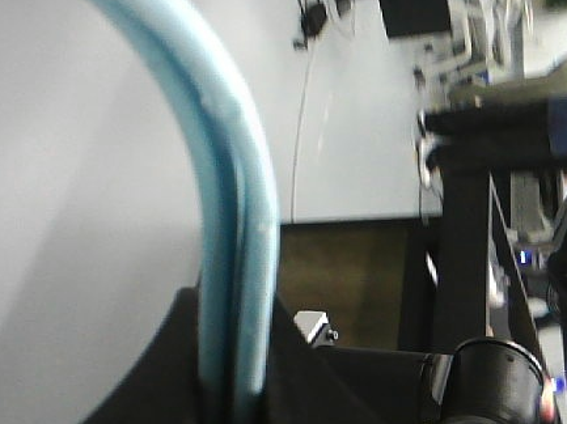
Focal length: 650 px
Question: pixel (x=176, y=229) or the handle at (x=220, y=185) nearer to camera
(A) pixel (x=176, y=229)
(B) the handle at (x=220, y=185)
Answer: B

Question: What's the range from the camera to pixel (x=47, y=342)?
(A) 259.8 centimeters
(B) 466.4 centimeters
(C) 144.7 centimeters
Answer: C

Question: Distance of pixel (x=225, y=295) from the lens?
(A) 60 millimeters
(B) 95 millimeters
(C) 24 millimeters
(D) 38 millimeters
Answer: B

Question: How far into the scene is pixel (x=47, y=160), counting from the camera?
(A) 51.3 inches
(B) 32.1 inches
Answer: A

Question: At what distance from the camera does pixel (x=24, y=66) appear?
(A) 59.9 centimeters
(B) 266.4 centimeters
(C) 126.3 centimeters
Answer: C

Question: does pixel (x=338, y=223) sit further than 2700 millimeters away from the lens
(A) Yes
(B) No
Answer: B

